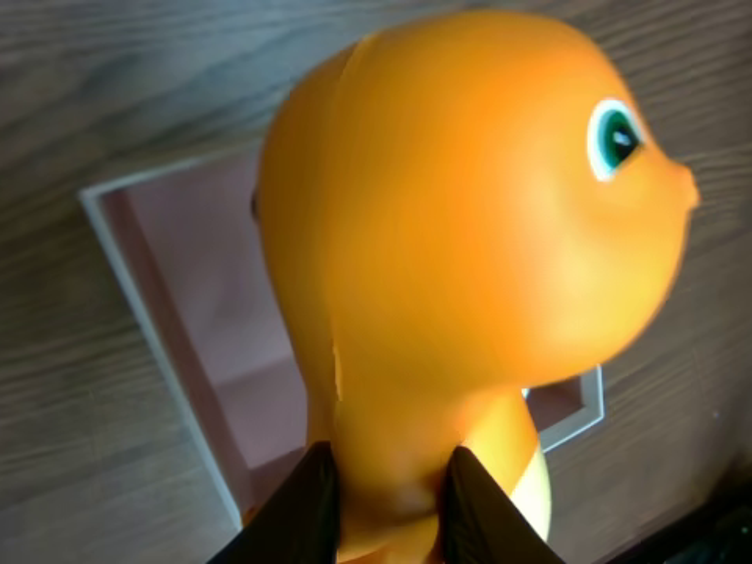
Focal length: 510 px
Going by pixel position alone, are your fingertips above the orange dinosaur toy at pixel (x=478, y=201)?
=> no
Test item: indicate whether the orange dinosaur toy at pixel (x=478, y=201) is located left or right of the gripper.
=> right
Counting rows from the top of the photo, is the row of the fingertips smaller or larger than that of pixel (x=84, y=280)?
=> larger
